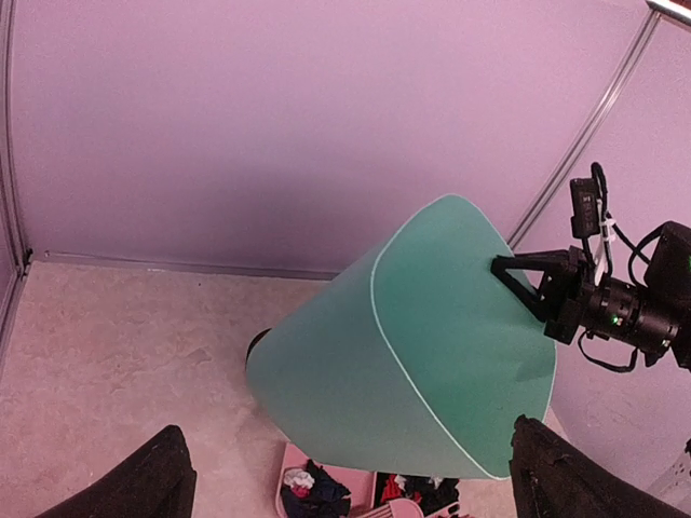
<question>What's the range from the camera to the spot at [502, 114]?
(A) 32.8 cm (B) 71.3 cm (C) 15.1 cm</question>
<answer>B</answer>
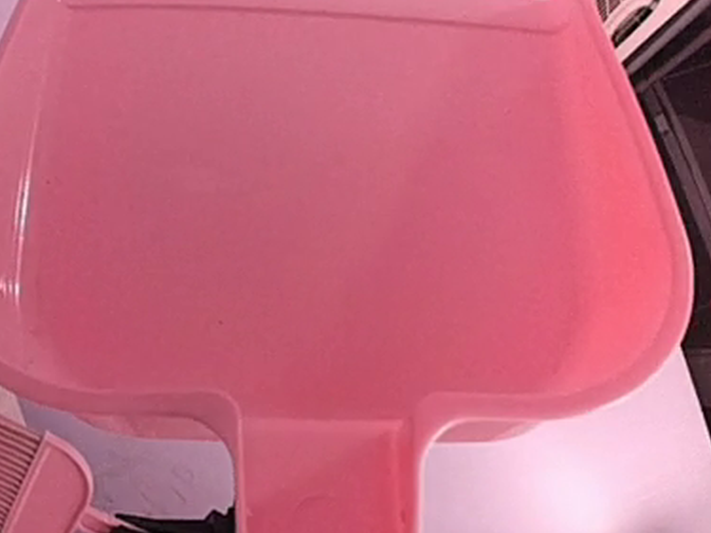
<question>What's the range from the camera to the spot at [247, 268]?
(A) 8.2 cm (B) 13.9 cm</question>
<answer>B</answer>
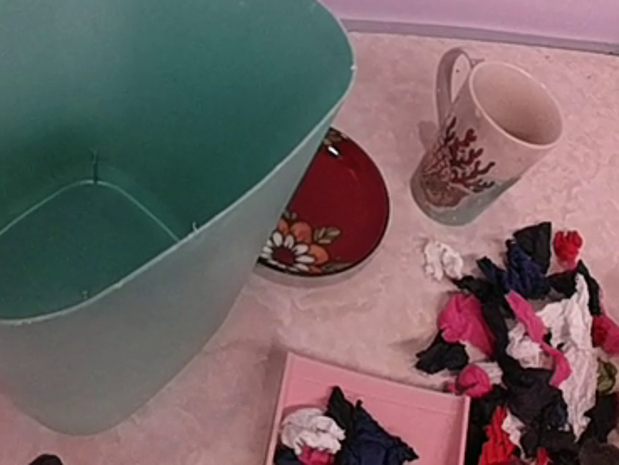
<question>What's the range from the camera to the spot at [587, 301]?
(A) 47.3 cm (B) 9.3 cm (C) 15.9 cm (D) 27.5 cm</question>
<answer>A</answer>
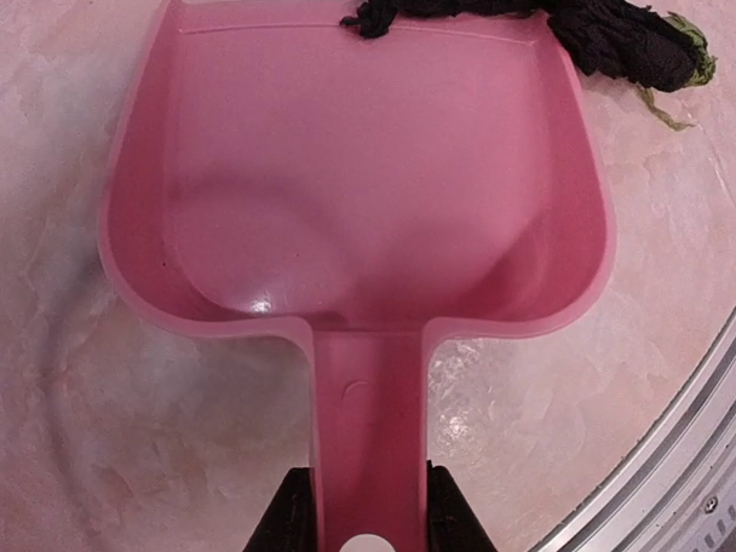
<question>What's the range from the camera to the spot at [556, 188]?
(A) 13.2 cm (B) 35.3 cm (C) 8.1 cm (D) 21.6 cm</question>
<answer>A</answer>
